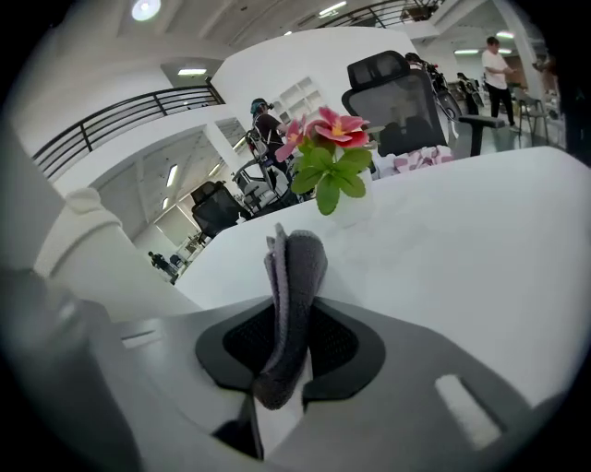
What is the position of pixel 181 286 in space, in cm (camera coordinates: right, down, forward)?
(-39.1, 19.7, 38.8)

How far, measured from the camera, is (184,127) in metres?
1.831

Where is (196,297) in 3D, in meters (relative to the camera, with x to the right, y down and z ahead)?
(-0.229, 0.159, 0.269)

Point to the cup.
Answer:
(78,248)

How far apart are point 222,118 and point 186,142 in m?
1.063

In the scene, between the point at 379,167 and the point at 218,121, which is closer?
the point at 379,167

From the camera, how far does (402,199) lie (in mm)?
165

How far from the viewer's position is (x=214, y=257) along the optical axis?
40.6cm

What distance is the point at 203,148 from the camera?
3.517 metres

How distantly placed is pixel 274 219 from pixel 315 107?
2.872 metres

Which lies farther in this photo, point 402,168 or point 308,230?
point 402,168

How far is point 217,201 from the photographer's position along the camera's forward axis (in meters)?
1.525

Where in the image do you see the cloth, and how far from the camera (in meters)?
(291, 286), 0.088 meters

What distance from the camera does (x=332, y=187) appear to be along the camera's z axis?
12.0 centimetres

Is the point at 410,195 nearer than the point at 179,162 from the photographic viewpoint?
Yes

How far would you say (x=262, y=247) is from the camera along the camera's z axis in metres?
0.278

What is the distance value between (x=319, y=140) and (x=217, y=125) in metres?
3.859

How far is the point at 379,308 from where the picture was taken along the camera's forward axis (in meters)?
0.091
